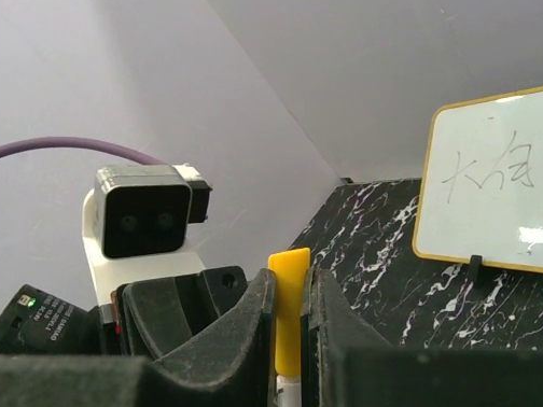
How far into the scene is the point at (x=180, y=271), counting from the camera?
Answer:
24.6 centimeters or so.
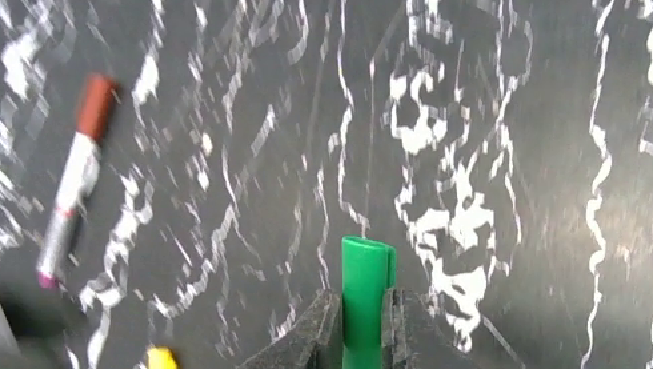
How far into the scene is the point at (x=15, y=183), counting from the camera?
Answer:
43.3 centimeters or so.
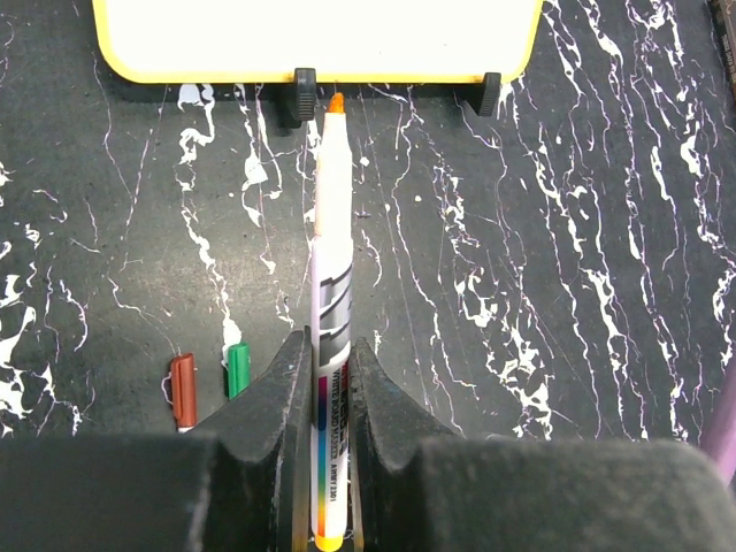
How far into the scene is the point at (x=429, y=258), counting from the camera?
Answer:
36.9 centimeters or so.
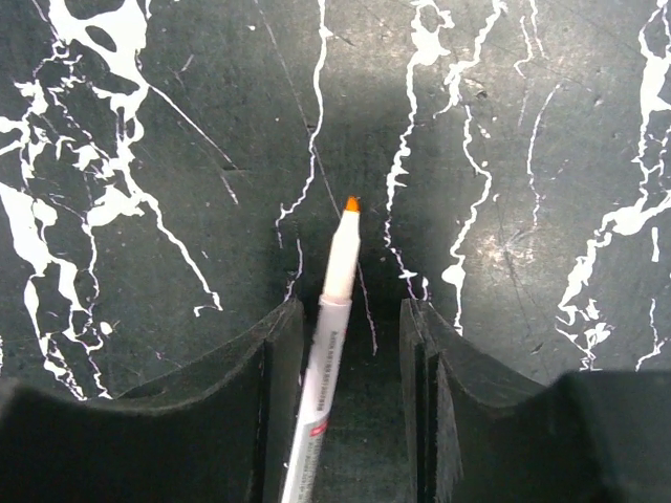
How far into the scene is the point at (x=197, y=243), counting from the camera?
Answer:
15.2 centimeters or so.
